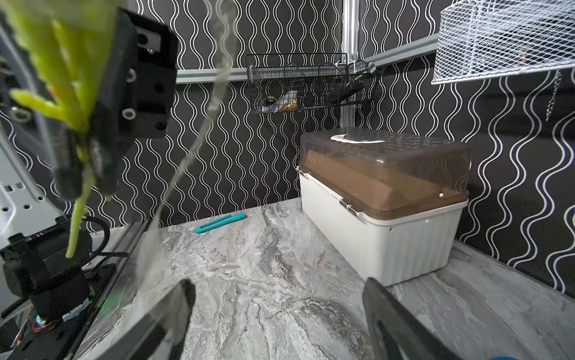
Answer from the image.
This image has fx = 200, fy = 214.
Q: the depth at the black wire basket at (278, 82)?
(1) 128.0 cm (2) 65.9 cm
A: 2
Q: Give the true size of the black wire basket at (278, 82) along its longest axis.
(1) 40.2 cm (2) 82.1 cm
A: 1
